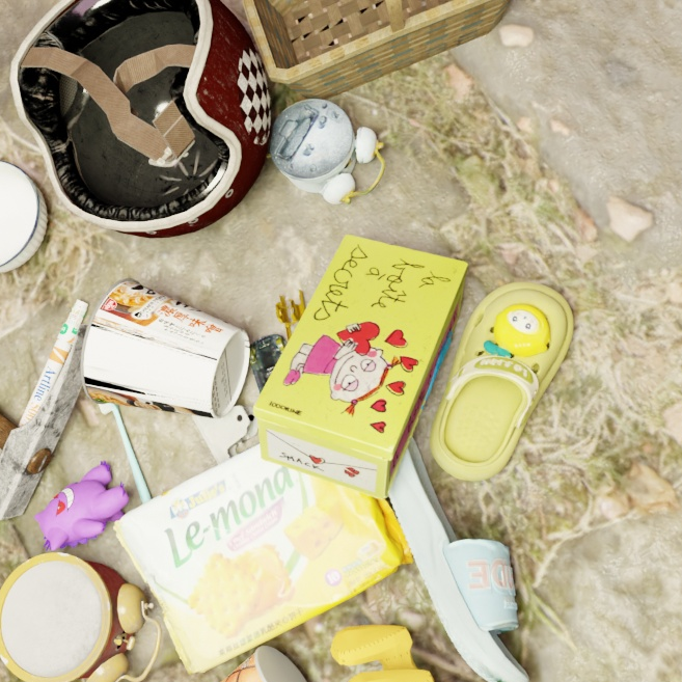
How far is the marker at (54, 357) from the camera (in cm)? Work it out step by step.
Edge pixels: (83, 301), (28, 424)
True size across the view ≈ 13.9 cm
Size in the image = √((83 − 28)² + (424 − 301)²) = 135 px
Focal length ≈ 950 px
Distance from the camera = focal length × true size ÷ size in the image = 950 × 13.9 ÷ 135 = 97.8 cm
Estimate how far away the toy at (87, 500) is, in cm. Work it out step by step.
Edge pixels: (44, 544), (124, 487)
True size across the view ≈ 9.5 cm
Size in the image = √((124 − 44)² + (544 − 487)²) = 98 px
Distance from the camera = focal length × true size ÷ size in the image = 950 × 9.5 ÷ 98 = 92.1 cm
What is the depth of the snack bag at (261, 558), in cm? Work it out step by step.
Edge pixels: (167, 631), (394, 515)
True size across the view ≈ 23.2 cm
Size in the image = √((394 − 167)² + (631 − 515)²) = 255 px
Distance from the camera = focal length × true size ÷ size in the image = 950 × 23.2 ÷ 255 = 86.4 cm
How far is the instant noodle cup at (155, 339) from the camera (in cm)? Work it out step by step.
Edge pixels: (85, 335), (249, 358)
True size across the view ≈ 15.6 cm
Size in the image = √((249 − 85)² + (358 − 335)²) = 166 px
Distance from the camera = focal length × true size ÷ size in the image = 950 × 15.6 ÷ 166 = 89.3 cm
